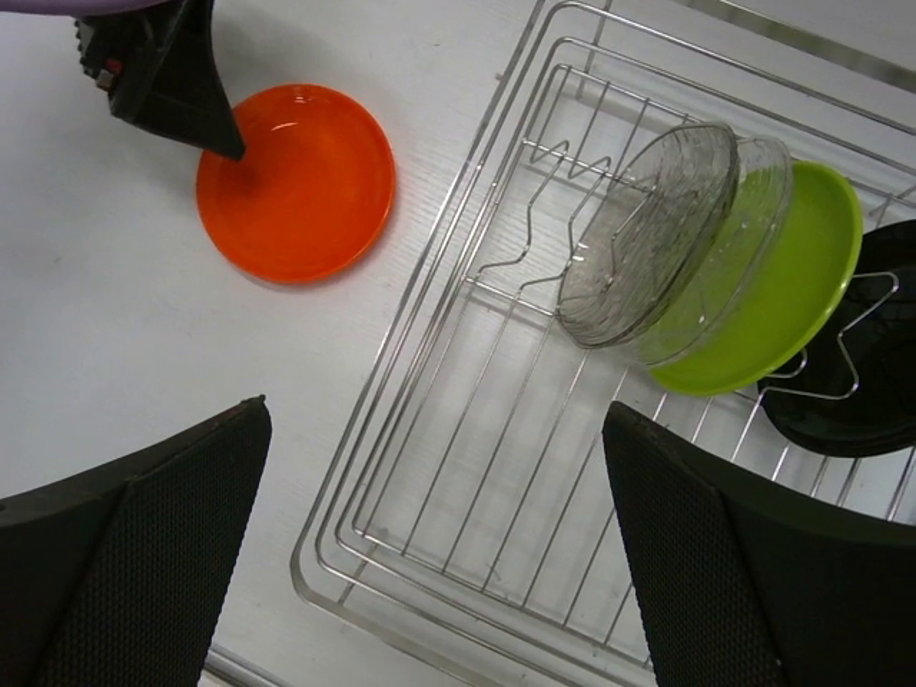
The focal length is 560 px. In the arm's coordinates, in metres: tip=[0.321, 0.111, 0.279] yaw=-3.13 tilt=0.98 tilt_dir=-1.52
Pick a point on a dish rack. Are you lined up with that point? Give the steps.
Dish rack: pixel (460, 537)
Going straight down, the gripper lands at: (470, 408)
Offset right in the image ≈ -0.008 m
Offset up in the image ≈ -0.093 m
Image right, in the arm's axes = (cos(yaw), sin(yaw)) = (cos(-3.13), sin(-3.13)) = (-1.000, -0.012)
Image up, in the arm's axes = (-sin(yaw), cos(yaw)) = (0.012, -1.000)
Move = offset right · image right + offset up · image up = -0.008 · (-1.000, -0.012) + (-0.093) · (0.012, -1.000) = (0.007, 0.093) m
Goal = tip + move = (0.321, 0.111) + (0.007, 0.093) = (0.328, 0.204) m
Length of the move = √(0.007² + 0.093²) = 0.093 m
Lined up (within 0.02 m)? 0.093 ≥ 0.02, so no
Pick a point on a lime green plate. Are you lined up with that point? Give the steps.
Lime green plate: pixel (799, 285)
Going straight down, the gripper lands at: (470, 408)
Offset right in the image ≈ 0.173 m
Offset up in the image ≈ 0.065 m
Image right, in the arm's axes = (cos(yaw), sin(yaw)) = (cos(-3.13), sin(-3.13)) = (-1.000, -0.012)
Image up, in the arm's axes = (-sin(yaw), cos(yaw)) = (0.012, -1.000)
Move = offset right · image right + offset up · image up = 0.173 · (-1.000, -0.012) + 0.065 · (0.012, -1.000) = (-0.172, -0.067) m
Goal = tip + move = (0.321, 0.111) + (-0.172, -0.067) = (0.149, 0.044) m
Length of the move = √((-0.172)² + (-0.067)²) = 0.185 m
Lined up (within 0.02 m)? 0.185 ≥ 0.02, so no
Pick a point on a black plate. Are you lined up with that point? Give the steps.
Black plate: pixel (873, 422)
Going straight down, the gripper lands at: (470, 408)
Offset right in the image ≈ 0.218 m
Offset up in the image ≈ -0.006 m
Image right, in the arm's axes = (cos(yaw), sin(yaw)) = (cos(-3.13), sin(-3.13)) = (-1.000, -0.012)
Image up, in the arm's axes = (-sin(yaw), cos(yaw)) = (0.012, -1.000)
Move = offset right · image right + offset up · image up = 0.218 · (-1.000, -0.012) + (-0.006) · (0.012, -1.000) = (-0.218, 0.003) m
Goal = tip + move = (0.321, 0.111) + (-0.218, 0.003) = (0.103, 0.114) m
Length of the move = √((-0.218)² + 0.003²) = 0.218 m
Lined up (within 0.02 m)? 0.218 ≥ 0.02, so no
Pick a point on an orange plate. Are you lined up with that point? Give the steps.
Orange plate: pixel (294, 213)
Going straight down, the gripper lands at: (470, 408)
Offset right in the image ≈ -0.135 m
Offset up in the image ≈ 0.147 m
Image right, in the arm's axes = (cos(yaw), sin(yaw)) = (cos(-3.13), sin(-3.13)) = (-1.000, -0.012)
Image up, in the arm's axes = (-sin(yaw), cos(yaw)) = (0.012, -1.000)
Move = offset right · image right + offset up · image up = -0.135 · (-1.000, -0.012) + 0.147 · (0.012, -1.000) = (0.137, -0.145) m
Goal = tip + move = (0.321, 0.111) + (0.137, -0.145) = (0.458, -0.034) m
Length of the move = √(0.137² + (-0.145)²) = 0.199 m
Lined up (within 0.02 m)? 0.199 ≥ 0.02, so no
